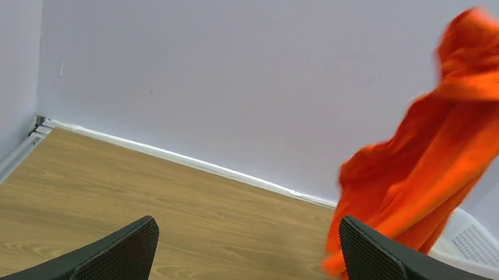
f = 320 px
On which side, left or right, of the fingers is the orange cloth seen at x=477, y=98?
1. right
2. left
1.
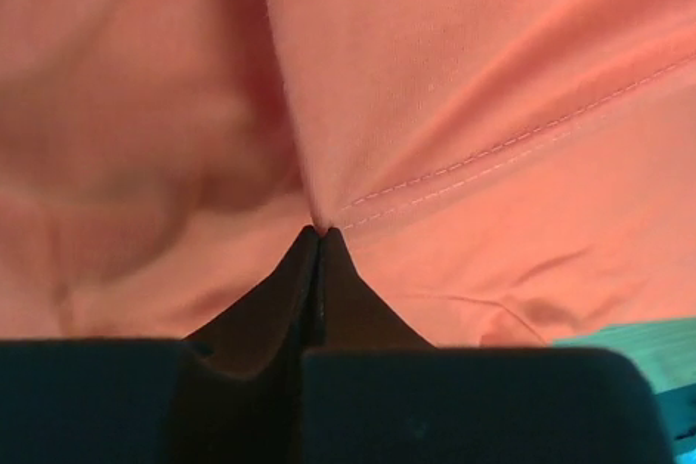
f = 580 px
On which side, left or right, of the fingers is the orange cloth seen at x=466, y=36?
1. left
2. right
2.
